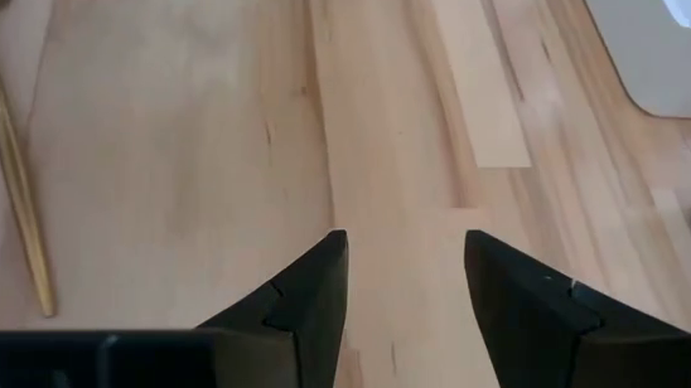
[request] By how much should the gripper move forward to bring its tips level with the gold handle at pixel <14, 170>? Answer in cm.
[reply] It's 6.6 cm.
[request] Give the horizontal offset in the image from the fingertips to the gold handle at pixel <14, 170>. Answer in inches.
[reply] I'd say 6.5 in left.
